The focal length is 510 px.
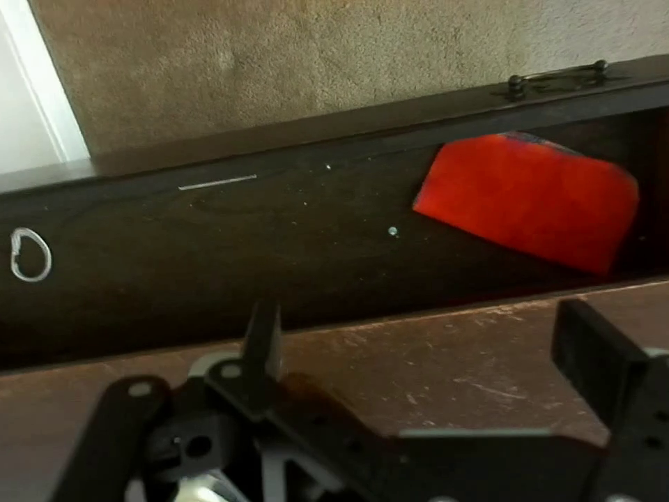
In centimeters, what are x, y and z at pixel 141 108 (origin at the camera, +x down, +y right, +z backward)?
(-30.2, -41.0, -107.8)

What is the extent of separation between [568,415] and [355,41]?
0.818 meters

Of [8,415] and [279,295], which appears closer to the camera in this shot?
[8,415]

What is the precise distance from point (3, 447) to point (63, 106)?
81.5 cm

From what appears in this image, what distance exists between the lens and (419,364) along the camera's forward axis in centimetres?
42.1

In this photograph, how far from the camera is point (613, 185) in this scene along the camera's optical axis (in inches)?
18.69

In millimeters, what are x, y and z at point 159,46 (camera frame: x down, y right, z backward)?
(-412, -352, -1026)

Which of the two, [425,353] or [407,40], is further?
[407,40]

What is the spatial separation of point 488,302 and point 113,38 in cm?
95.7

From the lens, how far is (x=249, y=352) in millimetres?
125

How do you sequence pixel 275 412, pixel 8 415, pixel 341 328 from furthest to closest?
pixel 8 415 > pixel 341 328 > pixel 275 412

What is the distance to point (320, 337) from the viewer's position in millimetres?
406

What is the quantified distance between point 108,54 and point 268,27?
33.3 centimetres

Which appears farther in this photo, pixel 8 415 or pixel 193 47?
pixel 193 47

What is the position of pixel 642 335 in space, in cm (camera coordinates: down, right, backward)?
(6.5, 23.7, -39.9)

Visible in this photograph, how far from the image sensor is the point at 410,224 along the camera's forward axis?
508 mm

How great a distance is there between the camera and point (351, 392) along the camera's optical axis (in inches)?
16.98

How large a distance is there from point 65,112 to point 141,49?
8.50 inches

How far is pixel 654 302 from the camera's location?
38.9 centimetres

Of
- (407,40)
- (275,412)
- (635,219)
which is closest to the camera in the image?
(275,412)

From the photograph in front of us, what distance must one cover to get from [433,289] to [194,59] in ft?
2.511

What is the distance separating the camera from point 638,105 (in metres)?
0.375

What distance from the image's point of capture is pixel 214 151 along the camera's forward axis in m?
0.435
